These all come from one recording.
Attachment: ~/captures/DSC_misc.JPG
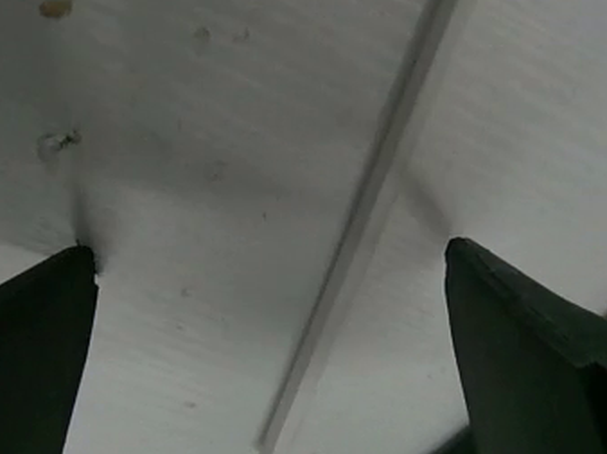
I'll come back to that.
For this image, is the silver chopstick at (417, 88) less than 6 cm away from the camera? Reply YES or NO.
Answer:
NO
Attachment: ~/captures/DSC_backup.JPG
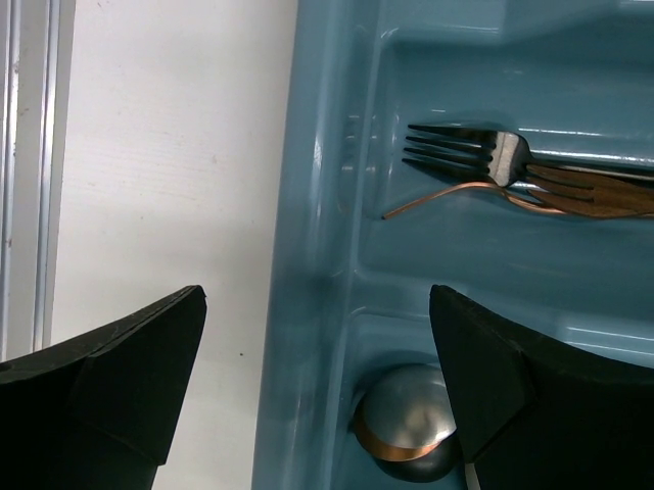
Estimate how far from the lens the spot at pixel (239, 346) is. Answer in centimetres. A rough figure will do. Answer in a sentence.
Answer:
The depth is 25 cm.
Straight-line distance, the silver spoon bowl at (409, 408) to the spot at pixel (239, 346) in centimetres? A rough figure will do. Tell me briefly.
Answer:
Looks like 11 cm.
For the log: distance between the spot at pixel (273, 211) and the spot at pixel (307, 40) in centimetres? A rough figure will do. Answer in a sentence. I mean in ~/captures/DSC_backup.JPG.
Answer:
It's about 11 cm.
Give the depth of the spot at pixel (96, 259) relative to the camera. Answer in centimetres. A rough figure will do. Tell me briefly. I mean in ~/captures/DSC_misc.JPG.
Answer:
15 cm or so.
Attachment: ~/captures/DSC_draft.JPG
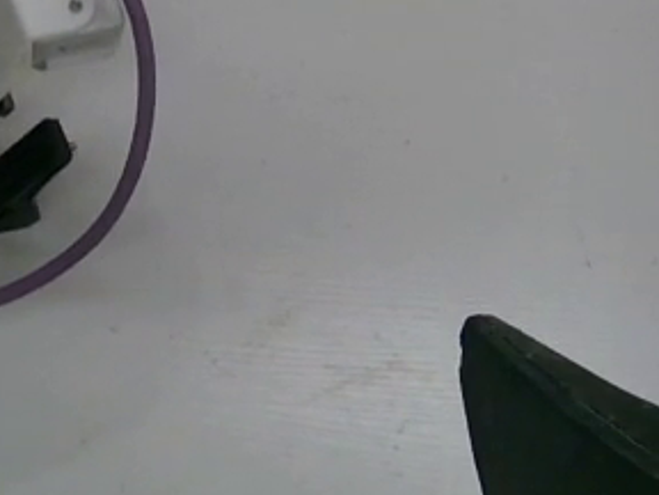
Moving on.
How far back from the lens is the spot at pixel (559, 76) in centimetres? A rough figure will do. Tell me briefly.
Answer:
Somewhere near 57 cm.
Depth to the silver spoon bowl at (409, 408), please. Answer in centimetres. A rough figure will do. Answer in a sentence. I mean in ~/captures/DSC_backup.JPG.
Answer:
The depth is 20 cm.
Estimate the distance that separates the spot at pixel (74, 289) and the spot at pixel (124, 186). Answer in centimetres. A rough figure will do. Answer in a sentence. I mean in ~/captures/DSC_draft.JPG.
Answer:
It's about 7 cm.
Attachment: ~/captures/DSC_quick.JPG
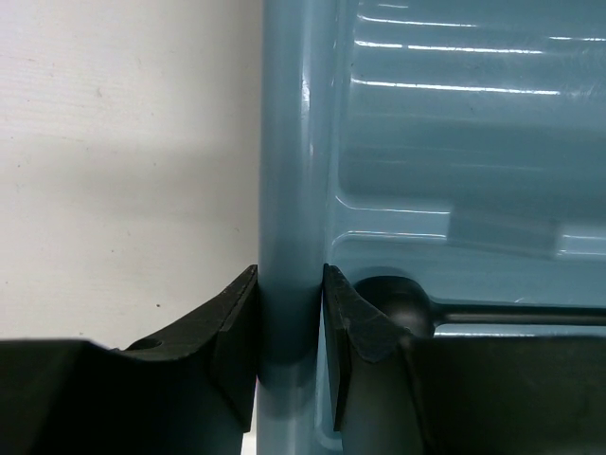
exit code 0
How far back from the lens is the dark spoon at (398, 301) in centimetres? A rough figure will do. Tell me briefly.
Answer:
19 cm or so.
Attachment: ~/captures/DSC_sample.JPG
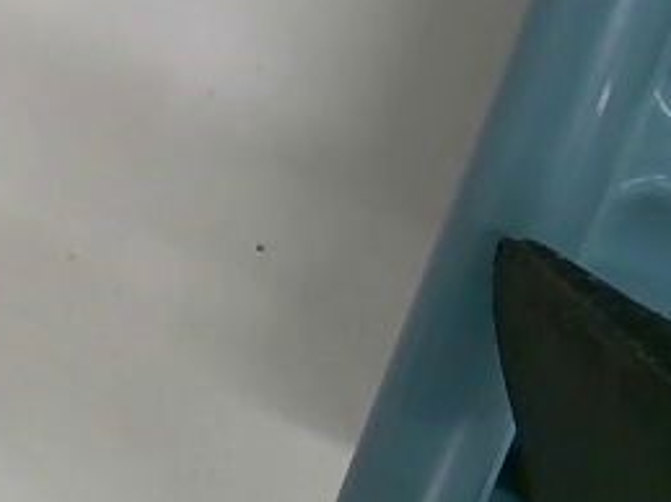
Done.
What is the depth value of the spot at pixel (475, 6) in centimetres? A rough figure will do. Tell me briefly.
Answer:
Somewhere near 24 cm.
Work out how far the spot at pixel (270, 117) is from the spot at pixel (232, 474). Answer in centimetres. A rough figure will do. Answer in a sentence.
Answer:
I get 9 cm.
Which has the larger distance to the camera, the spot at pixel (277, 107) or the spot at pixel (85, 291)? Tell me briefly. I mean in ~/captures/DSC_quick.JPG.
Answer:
The spot at pixel (85, 291), I'd say.
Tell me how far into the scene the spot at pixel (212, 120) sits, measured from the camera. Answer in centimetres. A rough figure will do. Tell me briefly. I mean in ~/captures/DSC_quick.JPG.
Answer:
Maybe 19 cm.
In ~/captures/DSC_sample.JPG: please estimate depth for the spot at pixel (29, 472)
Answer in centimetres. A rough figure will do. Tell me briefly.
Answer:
28 cm or so.
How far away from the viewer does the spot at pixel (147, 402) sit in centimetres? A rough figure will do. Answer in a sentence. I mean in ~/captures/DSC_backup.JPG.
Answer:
The depth is 10 cm.
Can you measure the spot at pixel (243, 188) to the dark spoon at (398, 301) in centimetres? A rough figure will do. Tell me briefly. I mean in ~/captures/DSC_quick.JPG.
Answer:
~10 cm
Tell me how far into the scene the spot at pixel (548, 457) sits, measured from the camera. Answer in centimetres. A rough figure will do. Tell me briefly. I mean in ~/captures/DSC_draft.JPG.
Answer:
Roughly 11 cm.
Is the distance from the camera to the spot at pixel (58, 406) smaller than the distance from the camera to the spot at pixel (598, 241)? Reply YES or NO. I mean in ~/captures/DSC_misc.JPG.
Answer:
YES
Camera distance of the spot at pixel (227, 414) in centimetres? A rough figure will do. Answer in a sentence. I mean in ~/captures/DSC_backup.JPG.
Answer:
That's 25 cm.
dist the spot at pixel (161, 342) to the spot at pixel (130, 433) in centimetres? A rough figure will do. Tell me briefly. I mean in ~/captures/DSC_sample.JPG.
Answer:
About 3 cm, straight-line.
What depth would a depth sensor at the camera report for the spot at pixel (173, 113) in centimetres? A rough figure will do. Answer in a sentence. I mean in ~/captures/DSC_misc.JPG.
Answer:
The spot at pixel (173, 113) sits about 13 cm away.
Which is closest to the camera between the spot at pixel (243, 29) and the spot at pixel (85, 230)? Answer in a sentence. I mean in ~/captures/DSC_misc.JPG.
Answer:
It looks like the spot at pixel (243, 29) is nearer.
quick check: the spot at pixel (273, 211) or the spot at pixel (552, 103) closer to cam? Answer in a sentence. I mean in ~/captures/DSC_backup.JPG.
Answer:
It looks like the spot at pixel (552, 103) is nearer.
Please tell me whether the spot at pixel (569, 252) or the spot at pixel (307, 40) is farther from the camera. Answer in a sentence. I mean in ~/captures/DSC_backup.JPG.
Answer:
It's the spot at pixel (569, 252).
